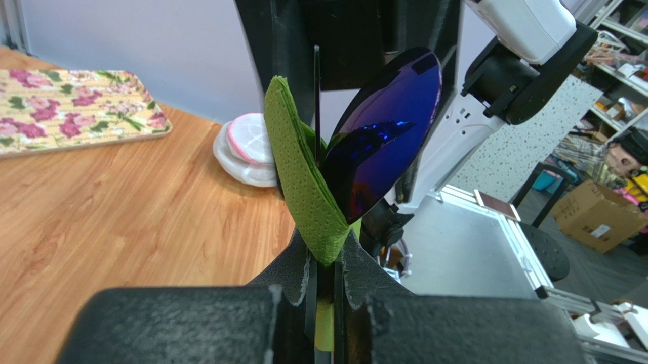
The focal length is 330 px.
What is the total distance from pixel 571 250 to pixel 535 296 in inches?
102.79

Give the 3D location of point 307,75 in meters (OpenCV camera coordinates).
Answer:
(-0.010, -0.052, 0.156)

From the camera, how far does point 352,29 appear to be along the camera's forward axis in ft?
0.517

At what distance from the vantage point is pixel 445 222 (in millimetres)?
823

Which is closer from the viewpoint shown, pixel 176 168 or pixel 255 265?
pixel 255 265

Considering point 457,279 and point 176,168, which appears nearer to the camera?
point 176,168

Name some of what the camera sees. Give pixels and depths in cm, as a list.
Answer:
- folded green napkin (302, 182): 9.6 cm
- blue spoon (384, 129): 8.9 cm

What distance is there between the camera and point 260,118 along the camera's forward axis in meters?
0.663

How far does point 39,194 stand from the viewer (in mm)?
457

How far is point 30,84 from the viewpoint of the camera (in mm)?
583

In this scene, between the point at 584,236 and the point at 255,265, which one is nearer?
the point at 255,265

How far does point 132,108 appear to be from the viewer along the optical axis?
64.8 centimetres

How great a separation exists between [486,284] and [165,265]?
2.094ft

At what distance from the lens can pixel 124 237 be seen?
0.462 meters

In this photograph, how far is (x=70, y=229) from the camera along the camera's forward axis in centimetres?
44.0

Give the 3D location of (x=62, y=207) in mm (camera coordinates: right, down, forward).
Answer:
(-374, 31, 457)

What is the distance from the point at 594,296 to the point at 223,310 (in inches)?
125.83

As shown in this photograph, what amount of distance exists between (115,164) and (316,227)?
0.572 m
